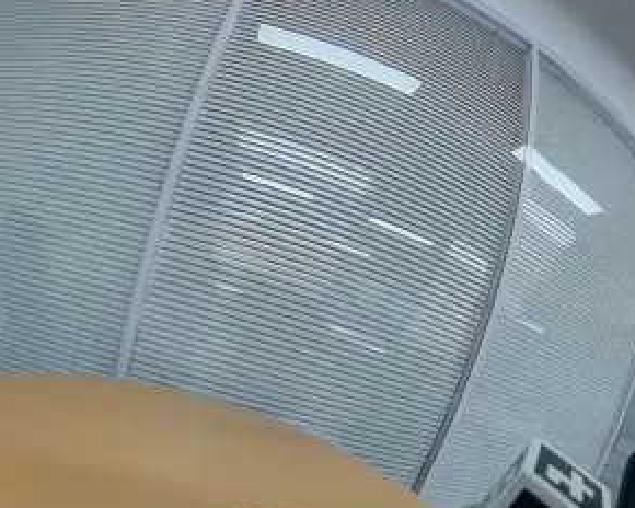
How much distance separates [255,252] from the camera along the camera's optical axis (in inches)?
33.25

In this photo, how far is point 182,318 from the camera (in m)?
0.78

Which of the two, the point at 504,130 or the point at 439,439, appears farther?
the point at 504,130

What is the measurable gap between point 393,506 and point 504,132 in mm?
1136

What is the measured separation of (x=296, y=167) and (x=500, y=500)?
0.84 m

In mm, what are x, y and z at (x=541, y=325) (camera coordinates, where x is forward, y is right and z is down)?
(1062, 777, 195)

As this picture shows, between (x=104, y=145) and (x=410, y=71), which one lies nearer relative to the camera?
(x=104, y=145)

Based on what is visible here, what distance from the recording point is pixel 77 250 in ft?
2.40

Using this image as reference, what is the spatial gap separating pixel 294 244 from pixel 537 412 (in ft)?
3.44

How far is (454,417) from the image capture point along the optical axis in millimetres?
934

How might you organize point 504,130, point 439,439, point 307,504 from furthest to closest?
point 504,130 → point 439,439 → point 307,504

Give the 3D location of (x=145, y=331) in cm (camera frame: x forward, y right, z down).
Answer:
(75.4, -43.8, 18.3)

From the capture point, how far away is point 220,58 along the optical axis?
87.2 centimetres

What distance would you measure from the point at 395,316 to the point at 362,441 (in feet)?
1.24

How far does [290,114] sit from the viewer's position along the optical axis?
90.4 cm

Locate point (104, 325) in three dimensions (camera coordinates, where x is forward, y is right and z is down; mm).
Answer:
(729, -549, 159)

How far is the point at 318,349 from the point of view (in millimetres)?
863

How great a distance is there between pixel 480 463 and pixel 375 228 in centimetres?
86.2

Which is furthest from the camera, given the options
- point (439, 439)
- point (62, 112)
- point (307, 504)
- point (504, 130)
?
point (504, 130)

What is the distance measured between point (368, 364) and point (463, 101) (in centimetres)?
85.7

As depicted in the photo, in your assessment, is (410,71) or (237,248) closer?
(237,248)

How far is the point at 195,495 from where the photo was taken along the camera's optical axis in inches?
13.24

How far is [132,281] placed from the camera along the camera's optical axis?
759 mm
